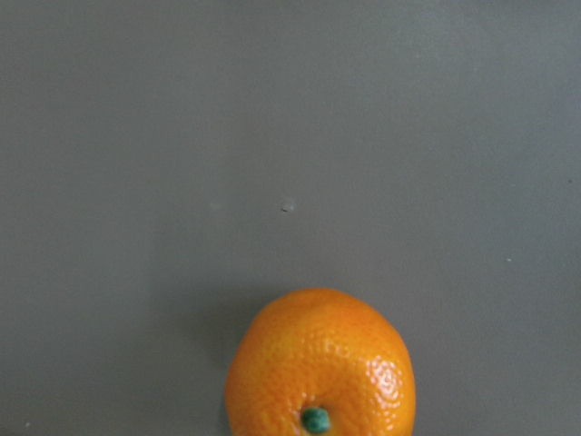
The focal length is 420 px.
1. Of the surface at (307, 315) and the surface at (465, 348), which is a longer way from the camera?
the surface at (465, 348)
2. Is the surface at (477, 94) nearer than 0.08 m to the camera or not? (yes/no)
no
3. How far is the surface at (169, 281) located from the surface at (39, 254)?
0.068 m
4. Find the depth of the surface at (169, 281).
0.204 m
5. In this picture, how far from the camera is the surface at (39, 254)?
0.210 m
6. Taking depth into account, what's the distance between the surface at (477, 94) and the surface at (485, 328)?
0.107 m
